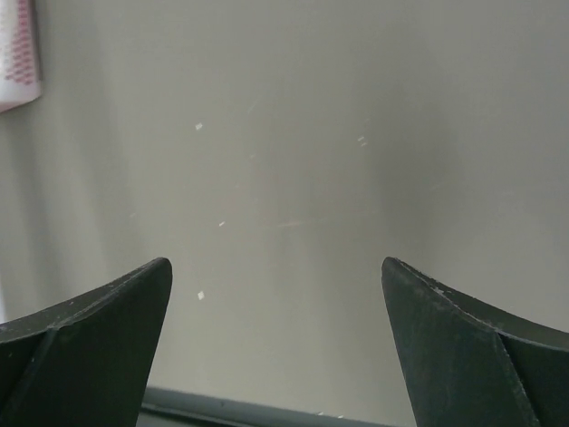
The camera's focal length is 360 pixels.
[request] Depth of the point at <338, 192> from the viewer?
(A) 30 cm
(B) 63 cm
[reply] A
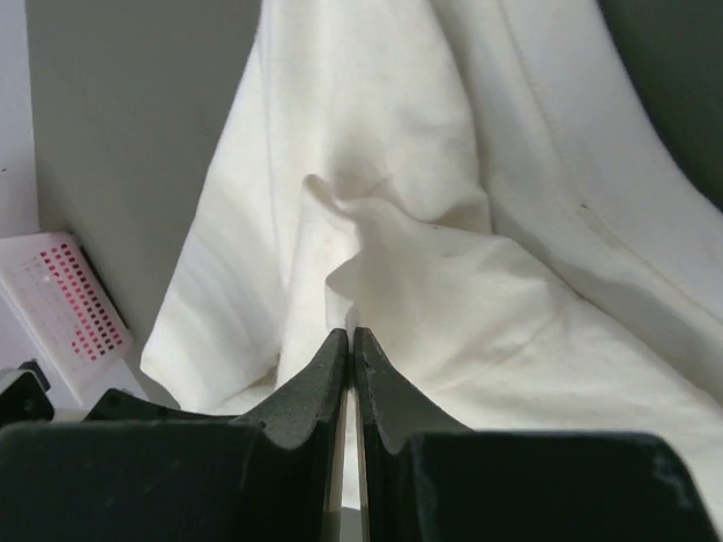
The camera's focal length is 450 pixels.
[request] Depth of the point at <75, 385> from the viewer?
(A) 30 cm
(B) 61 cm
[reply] B
